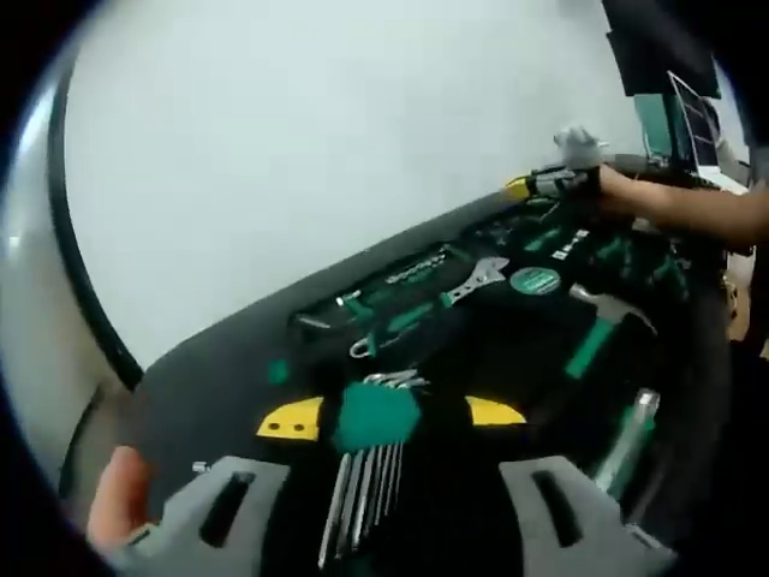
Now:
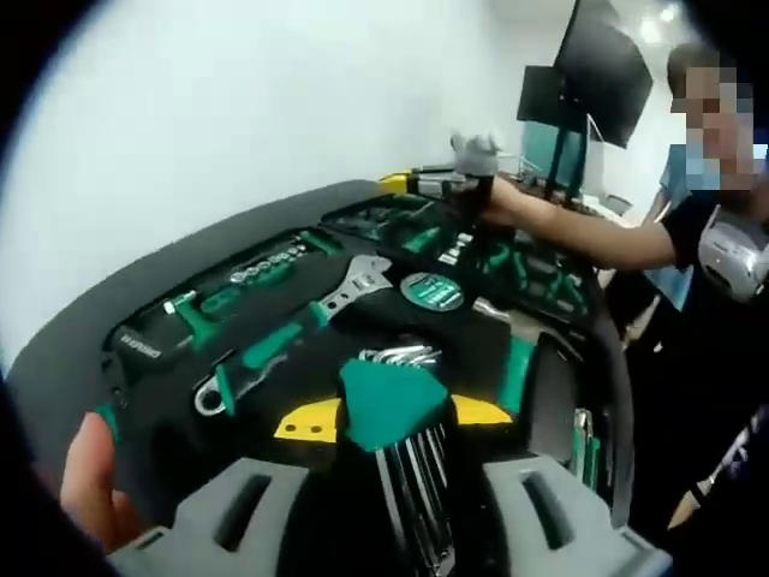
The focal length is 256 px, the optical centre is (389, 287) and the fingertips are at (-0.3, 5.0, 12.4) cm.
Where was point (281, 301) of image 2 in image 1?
[421, 293]
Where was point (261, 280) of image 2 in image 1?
[409, 281]
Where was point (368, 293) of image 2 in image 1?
[485, 285]
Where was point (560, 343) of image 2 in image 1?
[644, 323]
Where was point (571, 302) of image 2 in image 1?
[671, 285]
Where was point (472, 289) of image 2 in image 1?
[568, 276]
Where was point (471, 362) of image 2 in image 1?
[551, 338]
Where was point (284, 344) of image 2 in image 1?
[417, 317]
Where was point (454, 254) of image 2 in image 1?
[567, 249]
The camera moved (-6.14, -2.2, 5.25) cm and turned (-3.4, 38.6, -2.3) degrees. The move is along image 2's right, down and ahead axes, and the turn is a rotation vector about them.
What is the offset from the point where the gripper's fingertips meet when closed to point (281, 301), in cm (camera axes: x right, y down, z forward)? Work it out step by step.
Match in image 1: (421, 293)
Lens distortion: too large to triangulate
Estimated depth ≈ 18.3 cm
Right of the camera ≈ -8.3 cm
Down from the camera ≈ 1.0 cm
From the fingertips = (right, down, depth) - fingertips = (-8.3, 1.0, 18.3) - (-0.3, 5.0, 12.4) = (-8.0, -4.0, 5.9) cm
Would the fingertips close on that exact spot? no
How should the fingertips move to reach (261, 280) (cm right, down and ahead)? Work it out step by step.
Match in image 1: (409, 281)
Lens distortion: too large to triangulate
Estimated depth ≈ 20.2 cm
Right of the camera ≈ -11.1 cm
Down from the camera ≈ -0.6 cm
From the fingertips = (right, down, depth) - fingertips = (-11.1, -0.6, 20.2) - (-0.3, 5.0, 12.4) = (-10.8, -5.6, 7.8) cm
Would the fingertips close on that exact spot? no
